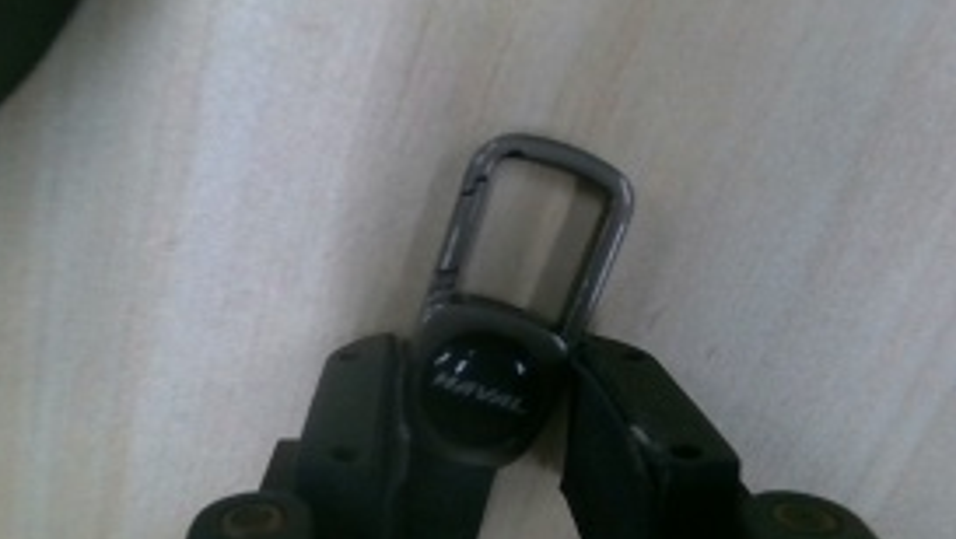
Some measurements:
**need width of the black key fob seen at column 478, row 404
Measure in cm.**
2.1

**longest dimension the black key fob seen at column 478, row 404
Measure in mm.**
42

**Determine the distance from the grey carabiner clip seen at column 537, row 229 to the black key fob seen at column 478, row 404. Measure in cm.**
2.8

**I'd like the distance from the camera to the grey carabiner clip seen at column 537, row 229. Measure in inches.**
4.0

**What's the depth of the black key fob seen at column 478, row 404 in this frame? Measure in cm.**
8.7

